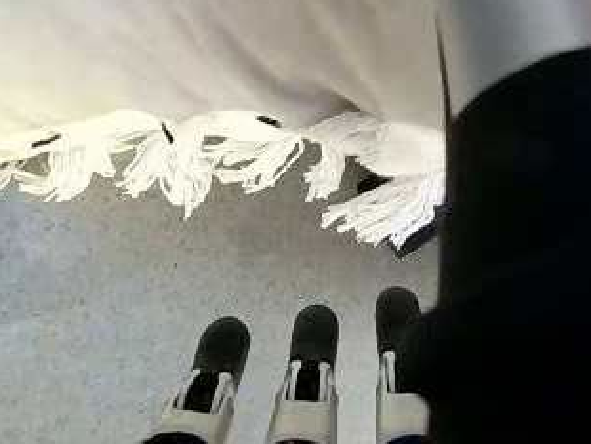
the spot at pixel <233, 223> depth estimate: 40.7 cm.
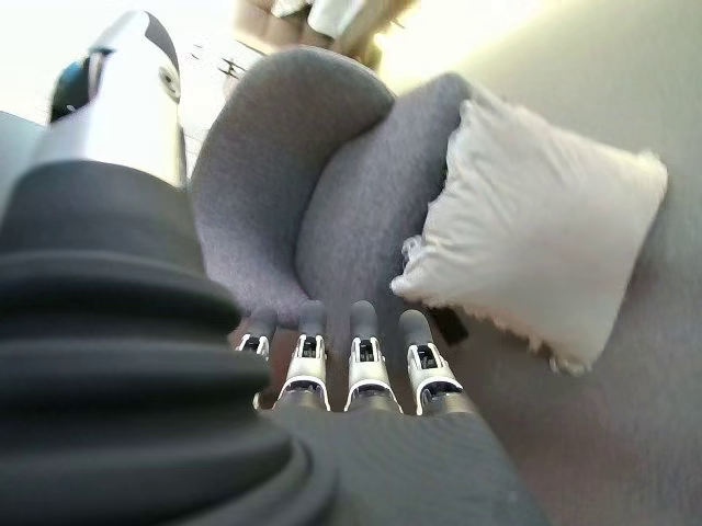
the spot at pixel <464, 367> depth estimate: 82.8 cm.
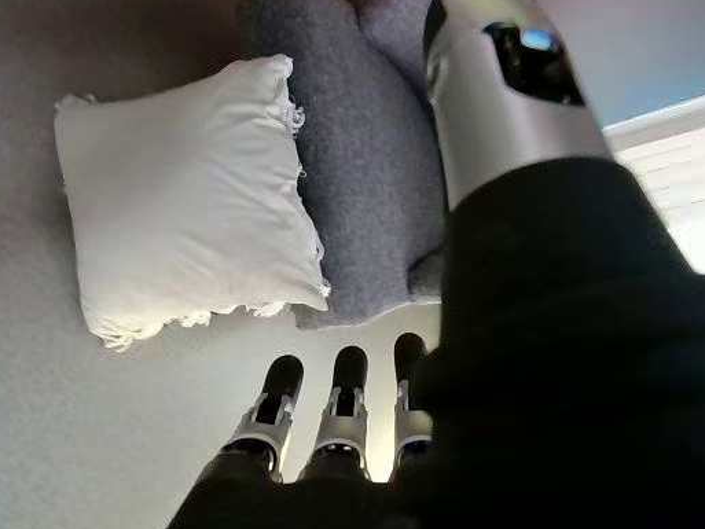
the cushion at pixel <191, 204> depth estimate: 56.7 cm.
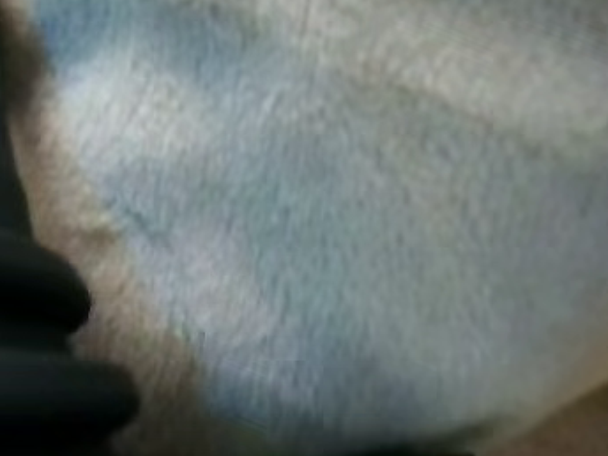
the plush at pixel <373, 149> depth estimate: 7.4 cm.
